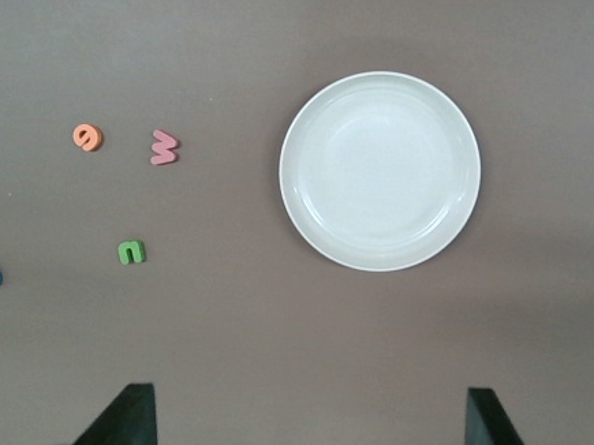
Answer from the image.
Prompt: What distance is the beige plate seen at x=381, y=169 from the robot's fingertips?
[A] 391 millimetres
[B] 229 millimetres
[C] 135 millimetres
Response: [A] 391 millimetres

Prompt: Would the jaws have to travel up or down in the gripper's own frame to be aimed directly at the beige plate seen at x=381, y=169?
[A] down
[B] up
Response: [B] up

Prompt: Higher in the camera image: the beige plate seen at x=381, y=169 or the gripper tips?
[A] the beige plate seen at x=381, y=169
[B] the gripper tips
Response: [A] the beige plate seen at x=381, y=169

